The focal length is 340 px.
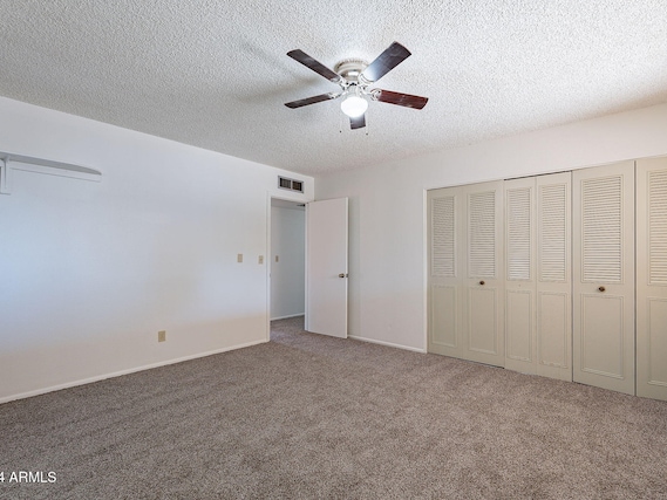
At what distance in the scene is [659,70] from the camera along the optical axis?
2171 millimetres

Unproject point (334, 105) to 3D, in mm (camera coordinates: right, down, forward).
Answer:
(15, -1192, 2797)

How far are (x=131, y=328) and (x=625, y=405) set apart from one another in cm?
446

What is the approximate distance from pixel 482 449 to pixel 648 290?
6.70 feet

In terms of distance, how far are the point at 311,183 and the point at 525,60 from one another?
360 centimetres

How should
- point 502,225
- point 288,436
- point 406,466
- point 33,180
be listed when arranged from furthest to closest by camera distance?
point 502,225 > point 33,180 > point 288,436 > point 406,466

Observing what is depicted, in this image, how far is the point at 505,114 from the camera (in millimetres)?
2916

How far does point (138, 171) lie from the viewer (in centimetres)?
356

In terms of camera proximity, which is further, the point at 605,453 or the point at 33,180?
the point at 33,180

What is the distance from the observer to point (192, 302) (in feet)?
13.0

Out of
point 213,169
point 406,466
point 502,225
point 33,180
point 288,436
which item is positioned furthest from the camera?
point 213,169

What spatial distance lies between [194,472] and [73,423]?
122 cm

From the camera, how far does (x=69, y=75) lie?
2.43 metres

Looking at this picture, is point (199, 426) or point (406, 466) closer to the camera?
point (406, 466)

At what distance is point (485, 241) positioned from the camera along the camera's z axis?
365 centimetres

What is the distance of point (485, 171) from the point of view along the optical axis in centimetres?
363

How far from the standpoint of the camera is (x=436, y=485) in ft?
5.71

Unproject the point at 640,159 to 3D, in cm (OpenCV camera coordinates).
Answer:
(260, -76, 275)

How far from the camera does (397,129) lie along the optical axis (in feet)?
10.9

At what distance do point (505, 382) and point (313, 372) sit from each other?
1.85 metres

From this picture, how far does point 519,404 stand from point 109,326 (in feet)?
12.3

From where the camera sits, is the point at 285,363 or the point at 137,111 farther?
the point at 285,363

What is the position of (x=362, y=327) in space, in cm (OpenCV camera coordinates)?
(42, 108, 472)
